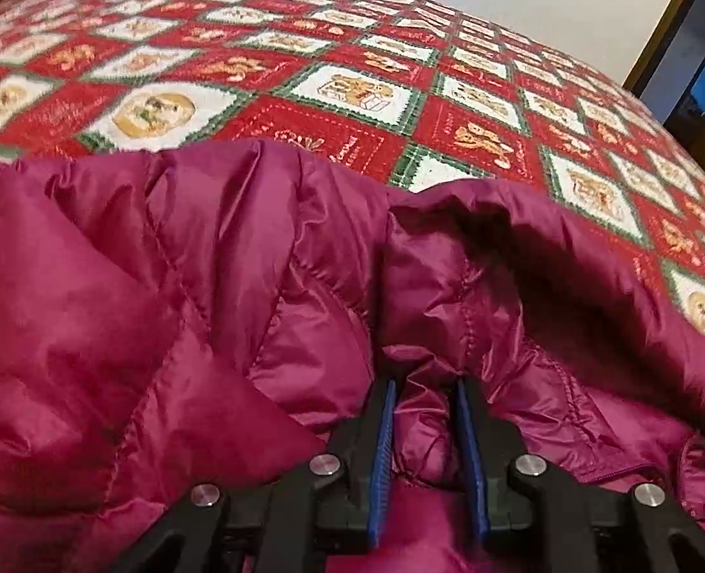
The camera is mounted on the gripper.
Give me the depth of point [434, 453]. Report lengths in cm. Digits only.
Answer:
9.2
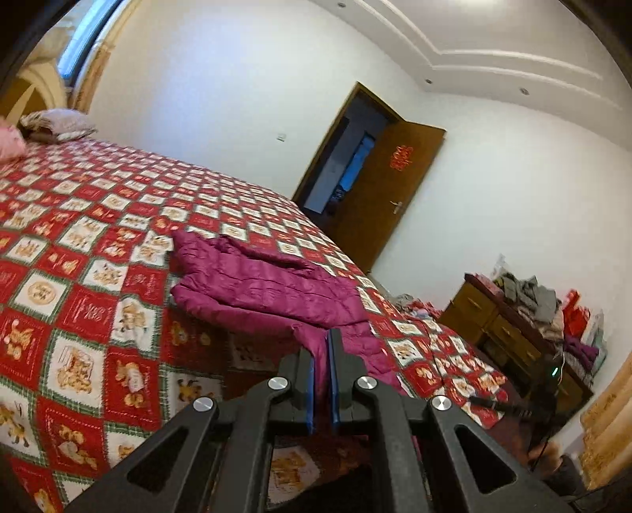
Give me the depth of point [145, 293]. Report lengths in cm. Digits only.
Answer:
28.6
